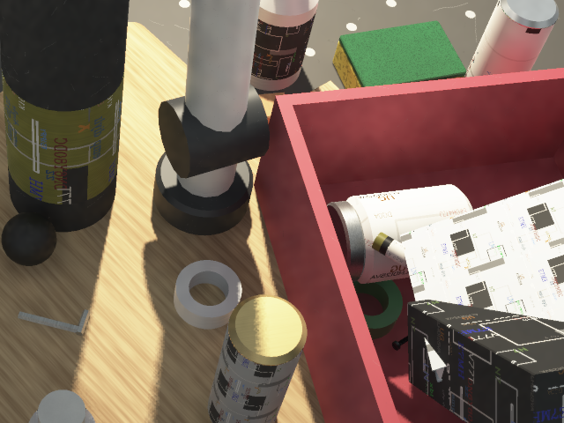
Query: Tell me the distance between the camera and the can @ x=514, y=37. I need it in metres. Round it.
Result: 0.95 meters
Query: Estimate how far the can @ x=514, y=37 lies from the ball @ x=28, y=239 in the physical scene. I need it in metres. Round it.
Result: 0.45 meters
Query: Need the camera-distance difference: the ball @ x=28, y=239 minus the spot at pixel x=121, y=17. I need it in metres. Round it.
Result: 0.11 meters
